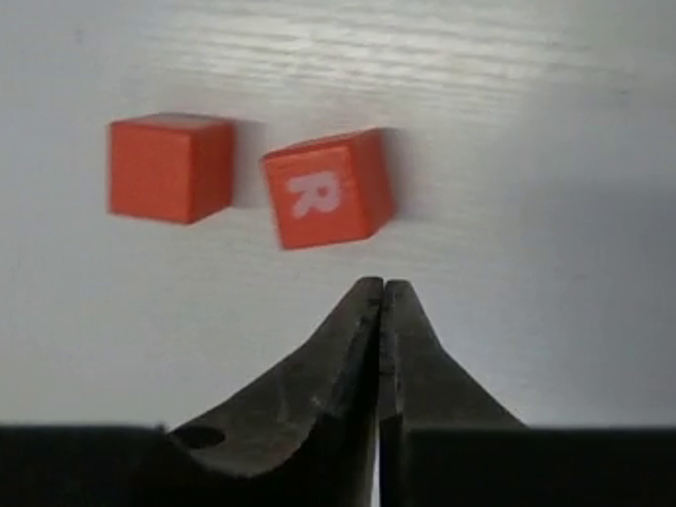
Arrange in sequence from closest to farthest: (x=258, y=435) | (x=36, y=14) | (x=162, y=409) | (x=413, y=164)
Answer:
1. (x=258, y=435)
2. (x=413, y=164)
3. (x=36, y=14)
4. (x=162, y=409)

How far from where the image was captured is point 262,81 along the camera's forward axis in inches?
10.04

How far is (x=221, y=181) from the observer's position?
0.258 metres

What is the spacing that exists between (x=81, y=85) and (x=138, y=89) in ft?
0.074

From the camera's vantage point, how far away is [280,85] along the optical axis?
253mm

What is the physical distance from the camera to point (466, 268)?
24.9 cm

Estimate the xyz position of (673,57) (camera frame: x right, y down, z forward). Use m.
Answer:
(0.098, -0.057, 0.213)

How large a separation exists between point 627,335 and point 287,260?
0.115m

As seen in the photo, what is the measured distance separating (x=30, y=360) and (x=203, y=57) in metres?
0.140

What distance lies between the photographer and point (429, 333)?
114mm

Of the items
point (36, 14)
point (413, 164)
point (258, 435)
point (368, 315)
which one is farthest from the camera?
point (36, 14)

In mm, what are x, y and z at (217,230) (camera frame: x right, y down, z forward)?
(-42, -8, 274)

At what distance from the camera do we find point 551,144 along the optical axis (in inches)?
9.08

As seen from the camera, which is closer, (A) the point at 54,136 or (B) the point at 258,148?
(B) the point at 258,148

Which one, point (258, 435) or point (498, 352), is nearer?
point (258, 435)

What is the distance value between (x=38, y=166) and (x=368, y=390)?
225mm

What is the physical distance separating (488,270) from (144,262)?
0.408 ft

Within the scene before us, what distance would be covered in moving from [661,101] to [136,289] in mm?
192

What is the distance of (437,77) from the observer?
0.237m

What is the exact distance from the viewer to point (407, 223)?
0.252 meters

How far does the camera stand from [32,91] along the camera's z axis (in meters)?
0.283

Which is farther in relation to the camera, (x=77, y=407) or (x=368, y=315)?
(x=77, y=407)

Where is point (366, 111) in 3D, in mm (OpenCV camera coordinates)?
(9, -46, 246)
